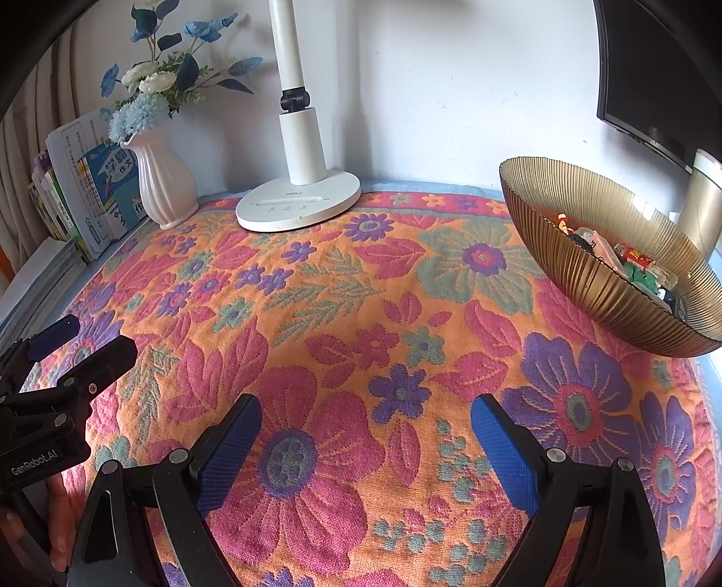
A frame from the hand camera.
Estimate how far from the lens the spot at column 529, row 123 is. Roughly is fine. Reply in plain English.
About 0.26 meters from the camera.
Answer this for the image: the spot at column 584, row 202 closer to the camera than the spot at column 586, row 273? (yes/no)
No
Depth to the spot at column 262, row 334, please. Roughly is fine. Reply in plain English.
It's roughly 0.18 meters from the lens.
